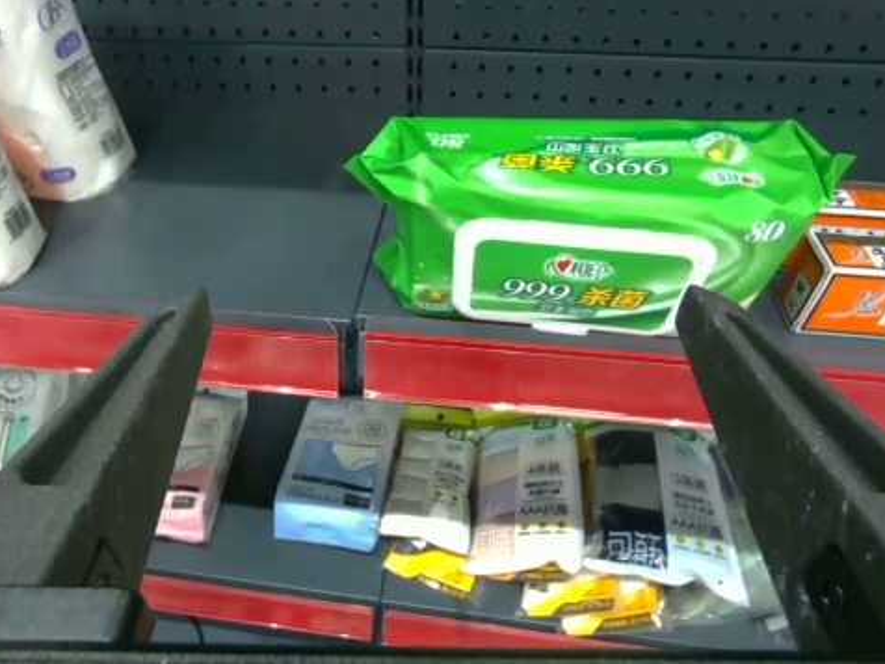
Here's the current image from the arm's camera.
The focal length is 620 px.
length the green wipes pack @ (571,216) please
Roughly is fine. Say it as you would aloud.
Answer: seventeen centimetres
How much jaw opening does the green wipes pack @ (571,216) require? Roughly is fine. Say it as you would aloud.
Answer: ten centimetres
